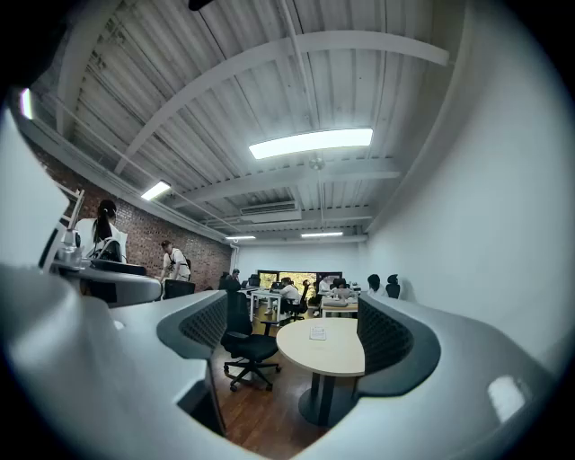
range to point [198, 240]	427.3 centimetres
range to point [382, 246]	289.1 centimetres
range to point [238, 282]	169.1 centimetres
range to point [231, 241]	553.1 centimetres
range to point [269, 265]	541.0 centimetres
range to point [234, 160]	202.4 centimetres
